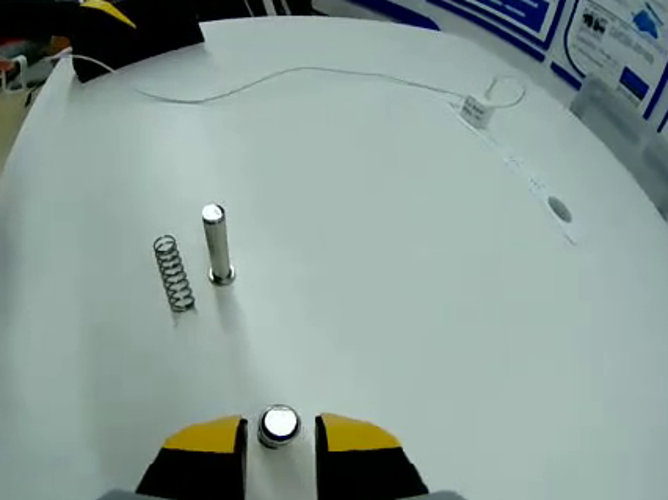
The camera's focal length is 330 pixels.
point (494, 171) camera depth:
34.3 centimeters
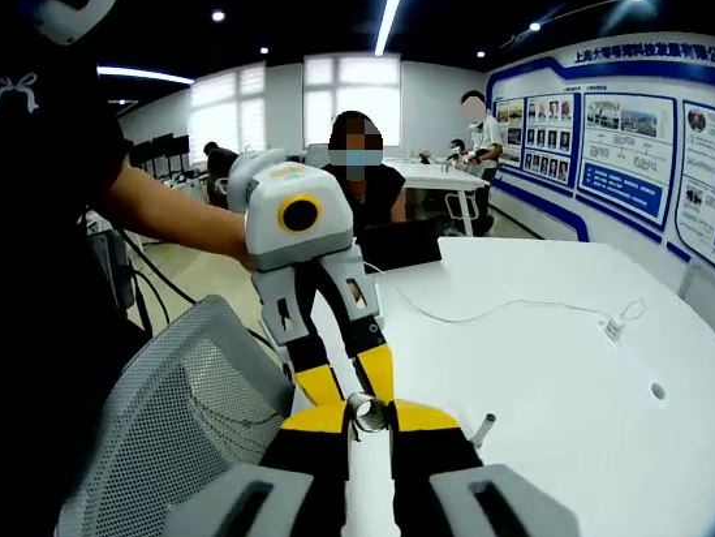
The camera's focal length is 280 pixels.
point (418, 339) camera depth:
41.8 centimeters
